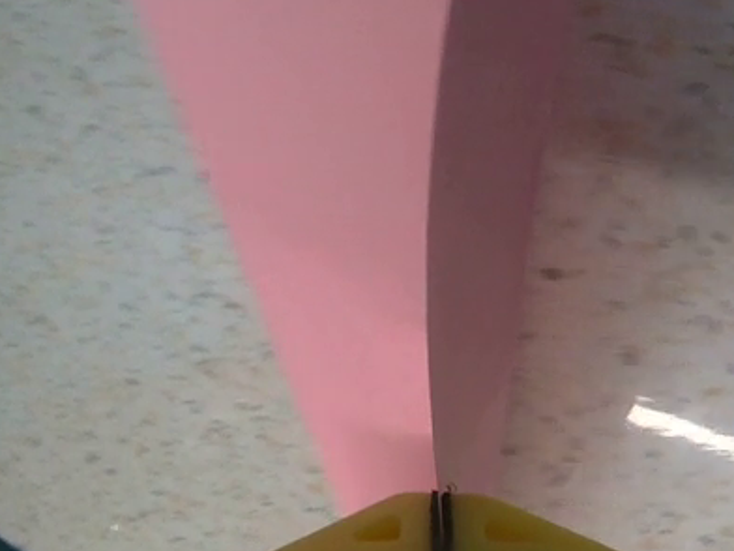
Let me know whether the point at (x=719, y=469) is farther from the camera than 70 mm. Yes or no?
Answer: yes
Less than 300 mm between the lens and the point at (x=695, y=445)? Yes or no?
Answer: yes
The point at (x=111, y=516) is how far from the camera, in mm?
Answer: about 283 mm
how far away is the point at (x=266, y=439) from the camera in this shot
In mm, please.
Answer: about 223 mm
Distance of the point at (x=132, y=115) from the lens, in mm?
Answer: about 219 mm
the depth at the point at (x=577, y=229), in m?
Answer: about 0.152 m
